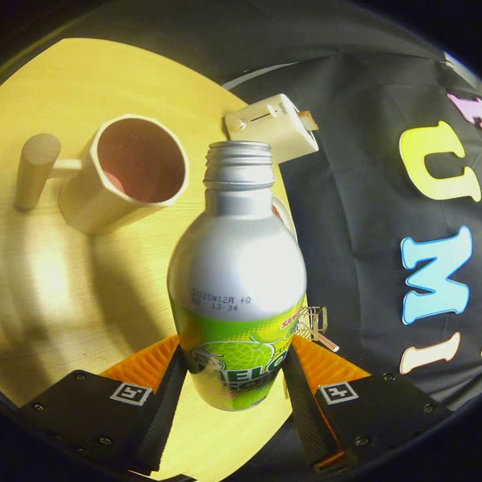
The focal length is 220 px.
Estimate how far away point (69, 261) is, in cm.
18.4
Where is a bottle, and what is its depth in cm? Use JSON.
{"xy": [237, 273], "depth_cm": 7.8}
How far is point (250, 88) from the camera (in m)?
0.75
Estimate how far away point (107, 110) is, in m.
0.22
